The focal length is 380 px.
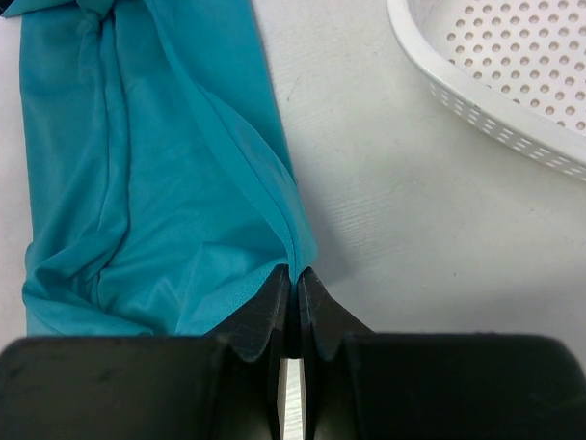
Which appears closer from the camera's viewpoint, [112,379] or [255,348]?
[112,379]

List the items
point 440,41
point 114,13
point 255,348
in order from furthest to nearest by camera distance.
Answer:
1. point 114,13
2. point 440,41
3. point 255,348

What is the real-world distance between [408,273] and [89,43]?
0.352 m

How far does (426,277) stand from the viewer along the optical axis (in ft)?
0.852

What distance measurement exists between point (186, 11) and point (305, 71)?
0.415 feet

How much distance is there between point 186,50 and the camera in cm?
33.0

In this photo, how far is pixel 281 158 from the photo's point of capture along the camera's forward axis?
29.4cm

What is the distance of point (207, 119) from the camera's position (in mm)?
318

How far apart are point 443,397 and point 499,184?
0.867 ft

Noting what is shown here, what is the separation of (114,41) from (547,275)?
15.95 inches

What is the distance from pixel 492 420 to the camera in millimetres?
28

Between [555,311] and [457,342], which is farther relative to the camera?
[555,311]

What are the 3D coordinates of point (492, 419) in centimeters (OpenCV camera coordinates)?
(1.5, 1.5, 2.8)

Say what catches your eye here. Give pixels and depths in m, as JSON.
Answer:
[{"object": "teal t-shirt", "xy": [152, 183], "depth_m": 0.323}]

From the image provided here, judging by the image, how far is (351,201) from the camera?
28.0 cm

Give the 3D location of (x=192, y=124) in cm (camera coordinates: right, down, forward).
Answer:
(-8.6, -8.1, 32.5)

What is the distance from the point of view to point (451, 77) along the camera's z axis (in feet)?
0.640

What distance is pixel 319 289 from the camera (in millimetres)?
113
